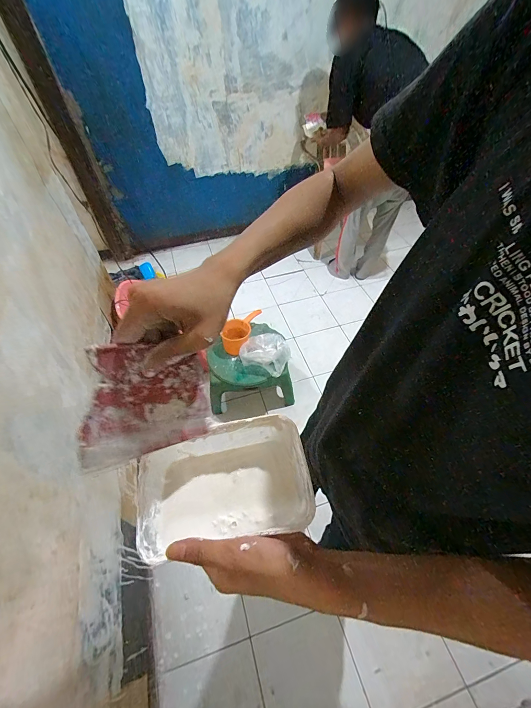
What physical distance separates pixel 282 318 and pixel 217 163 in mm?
1146

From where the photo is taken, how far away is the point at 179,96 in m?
1.768

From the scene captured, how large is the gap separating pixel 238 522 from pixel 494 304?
30.3 centimetres

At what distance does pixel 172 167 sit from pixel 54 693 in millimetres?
2335

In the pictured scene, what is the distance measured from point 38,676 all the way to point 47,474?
1.122 ft

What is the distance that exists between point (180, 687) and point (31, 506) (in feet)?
2.645

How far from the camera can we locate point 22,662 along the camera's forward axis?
0.501 metres

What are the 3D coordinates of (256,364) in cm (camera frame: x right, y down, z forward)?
(-3.9, 4.6, 130.5)

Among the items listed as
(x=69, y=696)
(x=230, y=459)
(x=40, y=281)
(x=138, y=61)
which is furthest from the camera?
(x=138, y=61)

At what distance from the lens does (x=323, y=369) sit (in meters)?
1.618

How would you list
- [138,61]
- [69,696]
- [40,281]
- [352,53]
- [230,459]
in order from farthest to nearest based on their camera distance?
1. [138,61]
2. [352,53]
3. [40,281]
4. [69,696]
5. [230,459]

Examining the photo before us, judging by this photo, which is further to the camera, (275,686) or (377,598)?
(275,686)

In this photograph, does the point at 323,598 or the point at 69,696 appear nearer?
the point at 323,598

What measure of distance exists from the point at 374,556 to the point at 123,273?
7.415ft

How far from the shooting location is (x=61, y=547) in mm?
664

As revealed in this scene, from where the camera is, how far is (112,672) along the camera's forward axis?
75.5cm

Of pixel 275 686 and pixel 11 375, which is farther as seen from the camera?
pixel 275 686

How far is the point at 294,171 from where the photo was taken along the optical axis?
7.416 ft

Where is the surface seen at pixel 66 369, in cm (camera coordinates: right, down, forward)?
(-56.7, 4.5, 87.1)

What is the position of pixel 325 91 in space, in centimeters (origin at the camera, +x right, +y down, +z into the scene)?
(38.4, -168.7, 196.3)

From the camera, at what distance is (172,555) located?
10.64 inches

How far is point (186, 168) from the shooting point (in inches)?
79.47

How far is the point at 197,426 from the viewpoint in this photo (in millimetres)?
327
